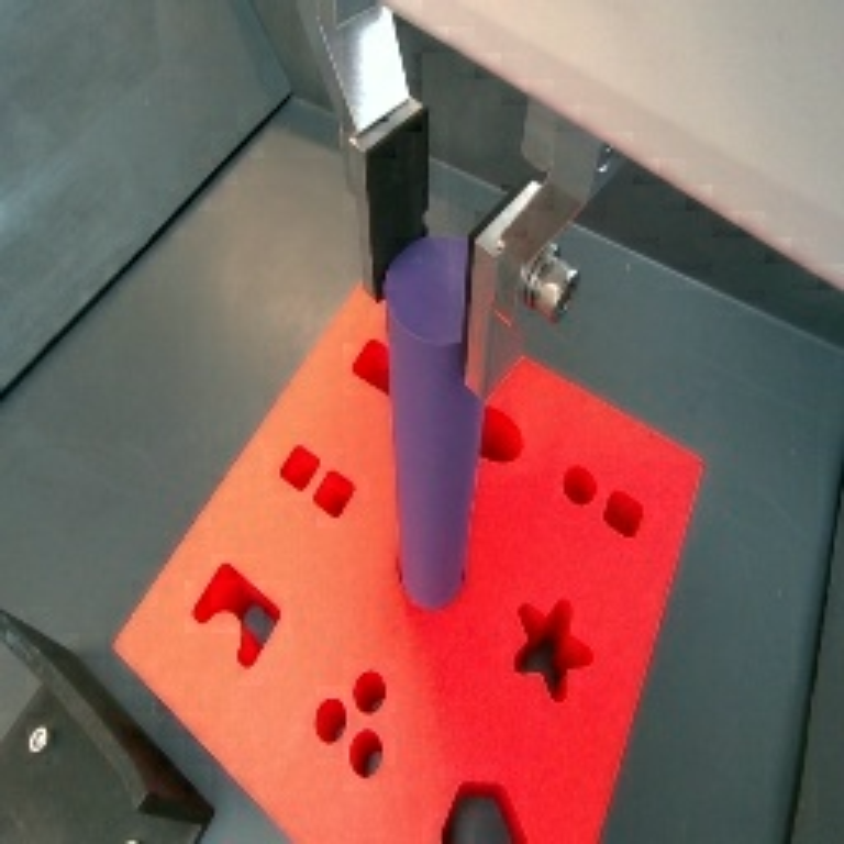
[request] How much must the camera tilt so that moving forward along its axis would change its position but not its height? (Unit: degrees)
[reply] Approximately 57 degrees
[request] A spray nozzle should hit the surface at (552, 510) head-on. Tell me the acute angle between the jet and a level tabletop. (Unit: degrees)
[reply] Approximately 89 degrees
